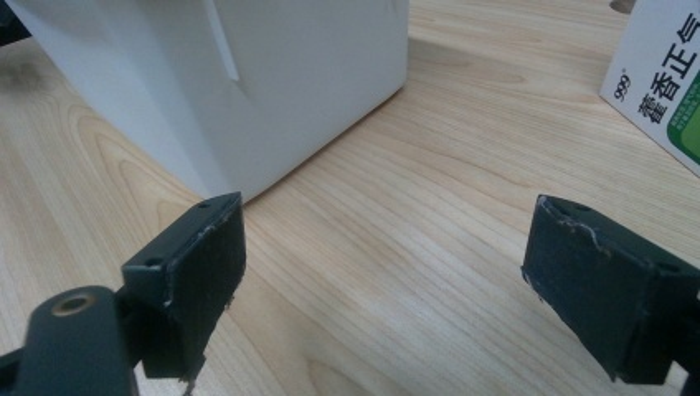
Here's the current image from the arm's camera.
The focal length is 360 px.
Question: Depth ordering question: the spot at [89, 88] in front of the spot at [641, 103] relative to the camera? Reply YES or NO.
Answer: NO

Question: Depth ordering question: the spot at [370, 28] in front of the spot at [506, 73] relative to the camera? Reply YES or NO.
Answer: YES

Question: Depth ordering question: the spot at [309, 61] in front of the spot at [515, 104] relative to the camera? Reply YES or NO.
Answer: YES

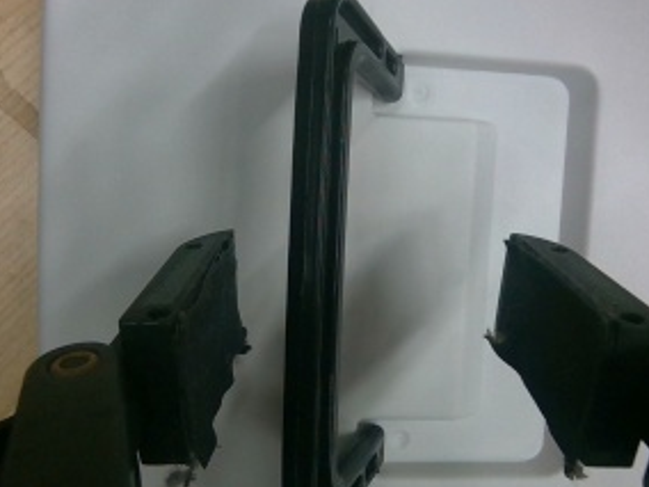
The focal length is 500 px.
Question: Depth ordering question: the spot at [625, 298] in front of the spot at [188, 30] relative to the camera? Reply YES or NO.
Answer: YES

